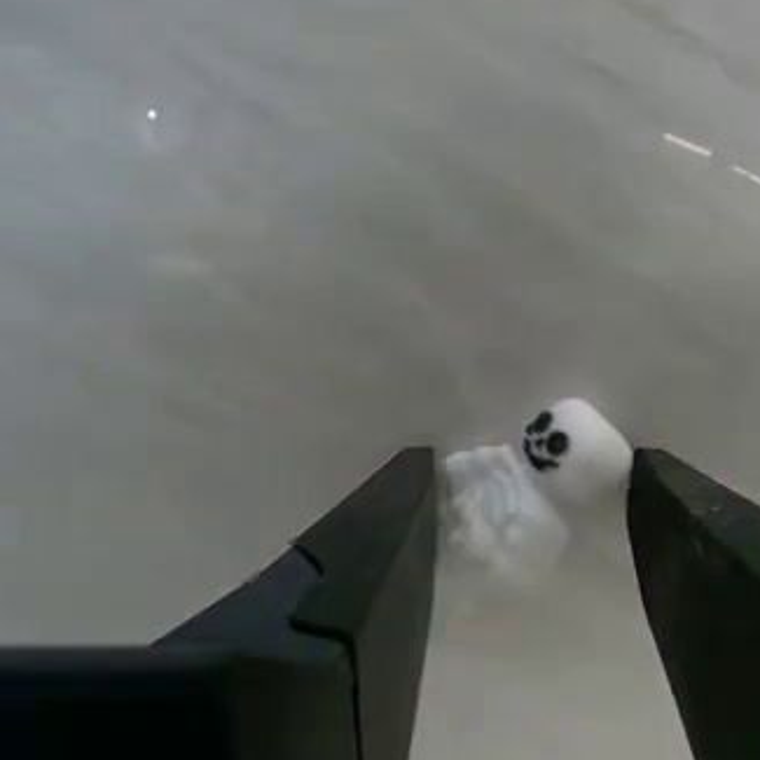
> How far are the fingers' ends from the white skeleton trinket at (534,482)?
3 mm
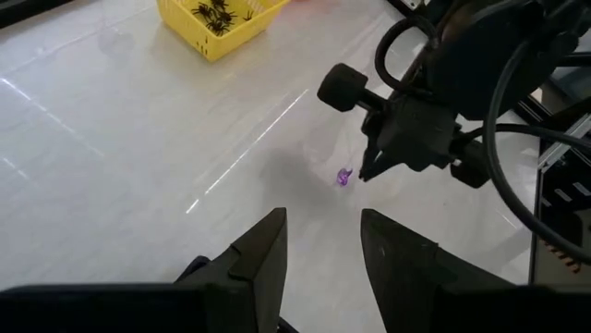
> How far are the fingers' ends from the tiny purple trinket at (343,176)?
292 mm
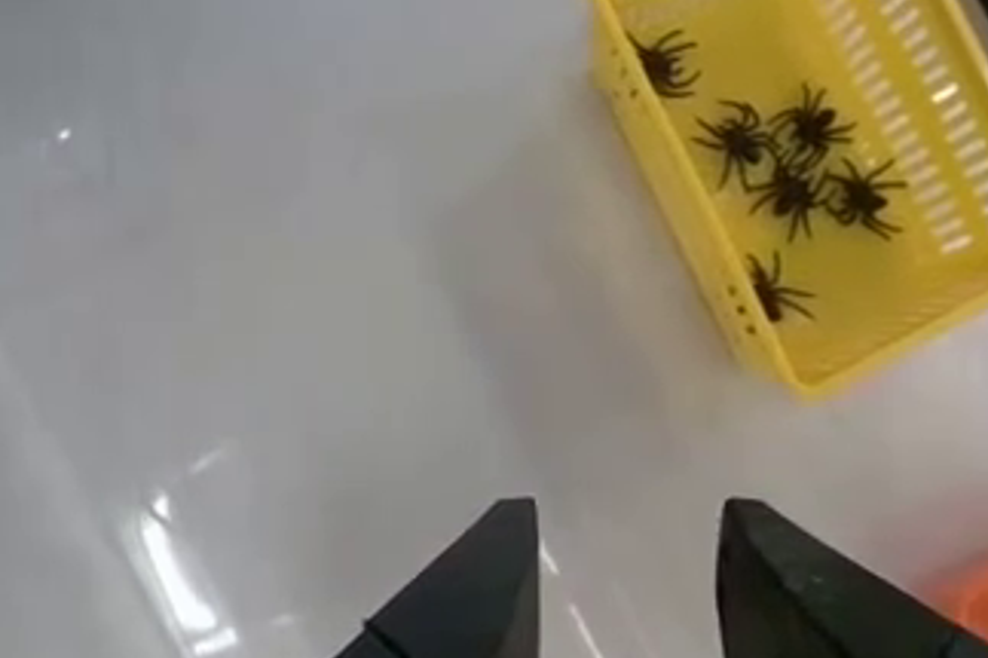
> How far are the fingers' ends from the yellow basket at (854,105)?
305 mm
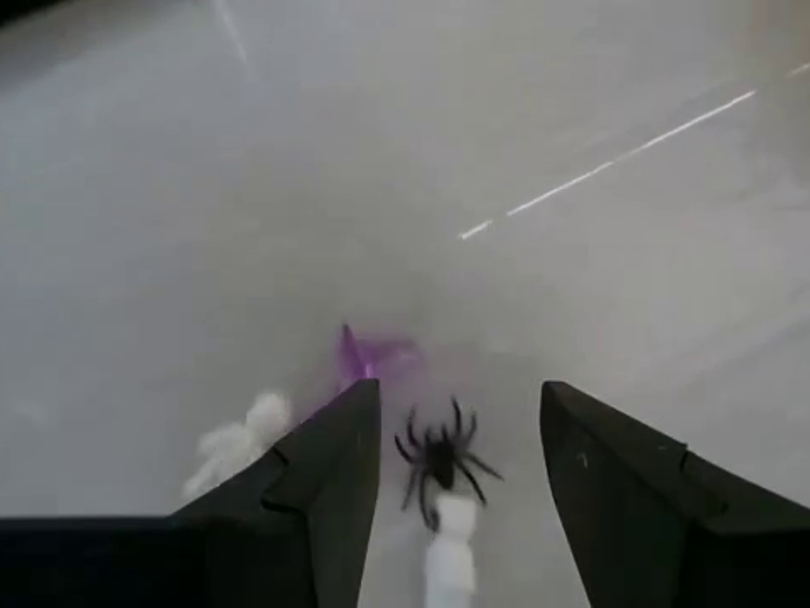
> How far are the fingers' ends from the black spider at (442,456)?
60 mm
